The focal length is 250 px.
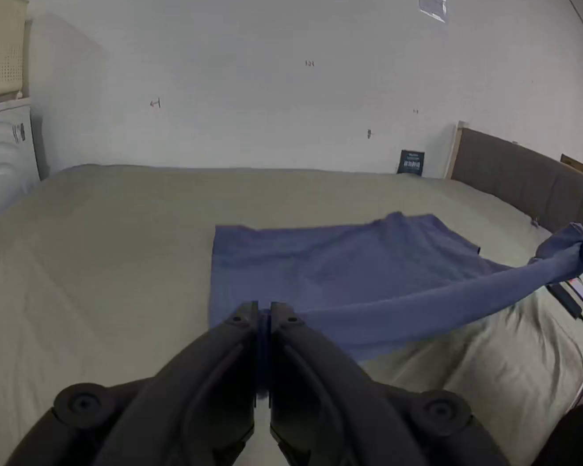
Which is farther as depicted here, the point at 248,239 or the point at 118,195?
the point at 118,195

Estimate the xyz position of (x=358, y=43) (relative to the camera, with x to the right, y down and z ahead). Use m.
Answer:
(0.323, -0.819, 0.869)

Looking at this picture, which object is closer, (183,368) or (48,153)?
(183,368)

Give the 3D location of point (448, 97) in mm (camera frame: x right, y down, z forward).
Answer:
(913, -718, 1100)

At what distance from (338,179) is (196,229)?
645mm

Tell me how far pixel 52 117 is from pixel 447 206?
1.731 meters

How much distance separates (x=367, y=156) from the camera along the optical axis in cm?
116.9

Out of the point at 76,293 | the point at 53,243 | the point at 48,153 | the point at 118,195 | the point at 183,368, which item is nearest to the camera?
the point at 183,368

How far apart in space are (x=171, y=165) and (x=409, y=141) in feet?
3.894

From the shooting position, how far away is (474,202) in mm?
909

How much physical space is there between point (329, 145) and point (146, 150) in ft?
2.688

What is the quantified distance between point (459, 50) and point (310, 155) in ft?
3.654

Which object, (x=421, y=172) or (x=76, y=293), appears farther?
(x=421, y=172)

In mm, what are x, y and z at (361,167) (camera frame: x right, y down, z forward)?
(353, -320, 1193)

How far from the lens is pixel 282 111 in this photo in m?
0.963

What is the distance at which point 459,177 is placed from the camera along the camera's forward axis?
46.91 inches

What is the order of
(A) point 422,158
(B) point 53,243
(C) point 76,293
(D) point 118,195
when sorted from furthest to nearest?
(A) point 422,158 > (D) point 118,195 > (B) point 53,243 > (C) point 76,293

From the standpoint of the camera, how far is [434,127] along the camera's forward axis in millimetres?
1177

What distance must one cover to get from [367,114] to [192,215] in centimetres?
92.4

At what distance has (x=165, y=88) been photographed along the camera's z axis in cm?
79.6

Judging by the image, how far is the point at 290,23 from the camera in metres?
0.769

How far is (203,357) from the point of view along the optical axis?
0.234 ft

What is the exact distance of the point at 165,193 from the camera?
68.2 cm
